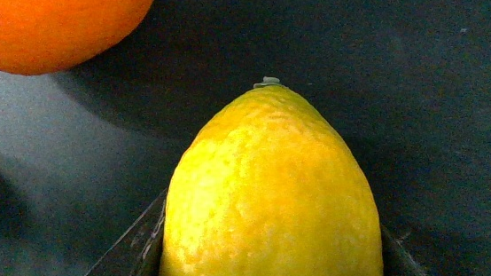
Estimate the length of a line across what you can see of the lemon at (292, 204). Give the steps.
Real size ≈ 4.6 cm
Endpoints: (167, 204), (375, 204)
Apparent size = 375 - 167 = 208 px
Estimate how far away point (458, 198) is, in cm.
11.5
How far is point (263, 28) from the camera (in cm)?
13.9
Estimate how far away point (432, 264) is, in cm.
6.9
